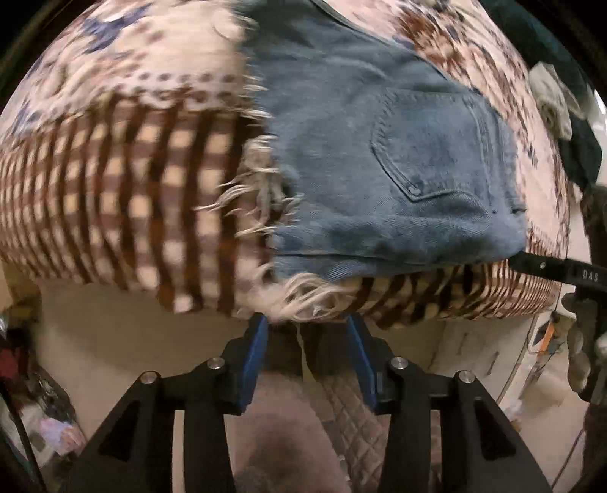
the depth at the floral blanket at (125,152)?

around 12.1 cm

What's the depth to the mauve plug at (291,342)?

I can't see the mauve plug here.

